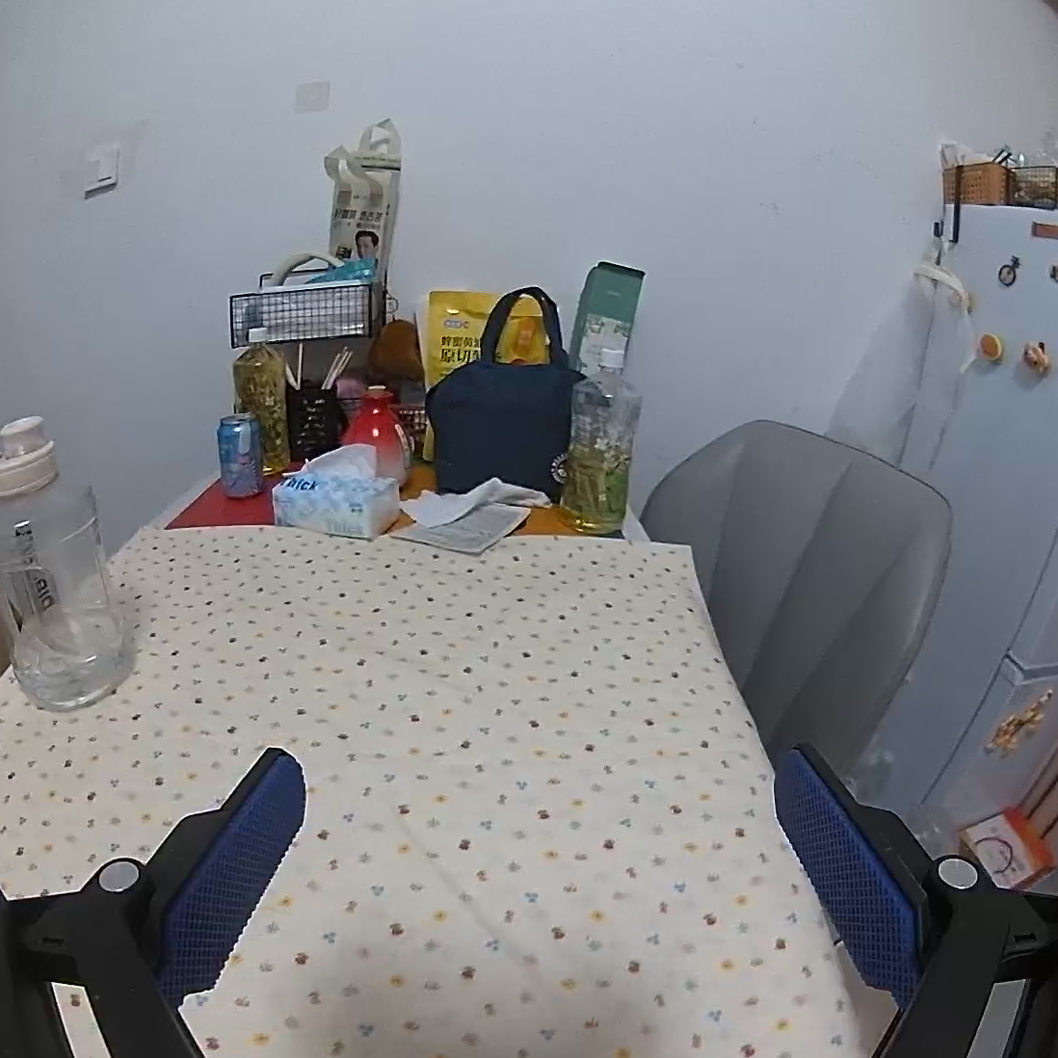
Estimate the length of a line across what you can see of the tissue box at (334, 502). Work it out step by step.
True size ~ 6.9 cm
Edge pixels: (332, 534), (337, 475)
Apparent size = sqrt((337 - 332)**2 + (534 - 475)**2) = 59 px
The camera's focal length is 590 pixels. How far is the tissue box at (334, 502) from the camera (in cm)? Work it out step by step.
Distance from the camera = focal length * true size / apparent size = 590 * 6.9 / 59 = 69.0 cm
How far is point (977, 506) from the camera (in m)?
0.924
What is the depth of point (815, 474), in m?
0.764
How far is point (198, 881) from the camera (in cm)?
6.7
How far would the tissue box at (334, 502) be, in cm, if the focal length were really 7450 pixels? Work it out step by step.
Distance from the camera = focal length * true size / apparent size = 7450 * 6.9 / 59 = 871.3 cm
